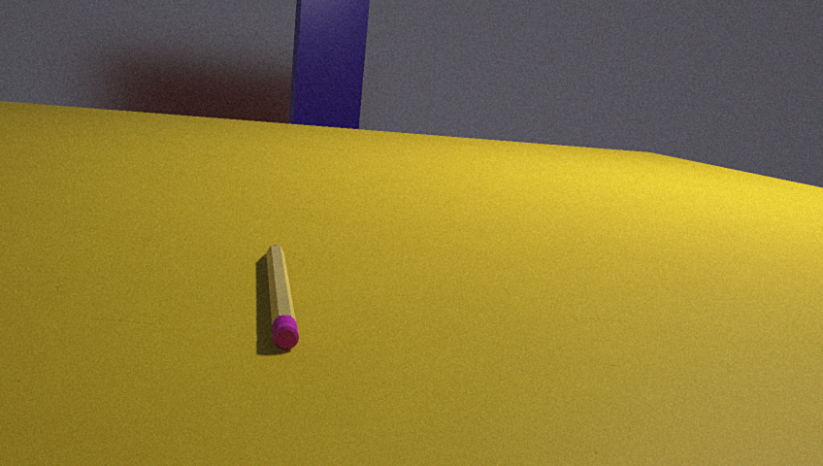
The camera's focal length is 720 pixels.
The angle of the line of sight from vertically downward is 78 deg.
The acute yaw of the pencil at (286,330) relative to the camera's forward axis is 13 deg.
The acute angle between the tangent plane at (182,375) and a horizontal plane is 0 deg.
